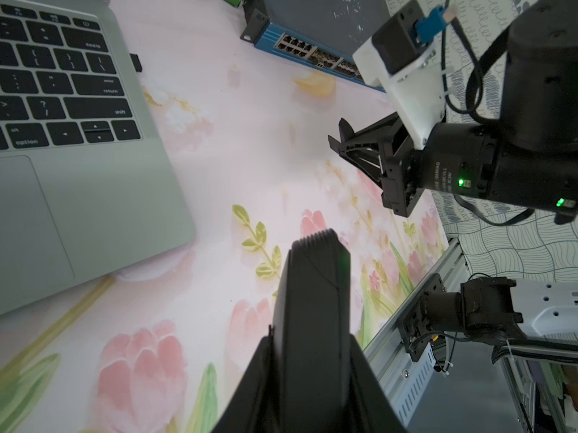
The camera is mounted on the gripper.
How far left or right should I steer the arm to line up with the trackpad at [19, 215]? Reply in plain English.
185 millimeters to the left, approximately.
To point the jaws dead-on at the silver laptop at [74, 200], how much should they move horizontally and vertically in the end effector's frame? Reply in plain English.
Move 168 millimeters to the left and 15 millimeters up to align with the silver laptop at [74, 200].
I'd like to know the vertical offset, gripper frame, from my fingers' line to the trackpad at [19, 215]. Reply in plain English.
Moving 15 millimeters up aligns it.
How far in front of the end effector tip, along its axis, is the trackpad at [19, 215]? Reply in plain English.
About 75 millimeters.
